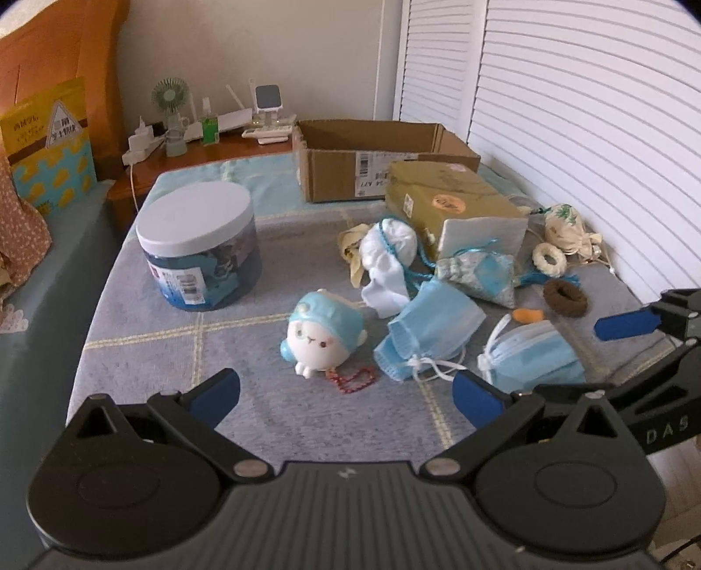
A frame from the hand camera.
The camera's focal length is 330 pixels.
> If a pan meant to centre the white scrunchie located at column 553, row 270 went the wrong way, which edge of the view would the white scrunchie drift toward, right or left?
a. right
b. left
a
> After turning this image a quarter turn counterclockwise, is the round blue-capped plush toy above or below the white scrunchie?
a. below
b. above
a
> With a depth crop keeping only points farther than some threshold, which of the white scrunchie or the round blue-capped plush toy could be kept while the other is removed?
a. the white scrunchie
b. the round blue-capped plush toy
a
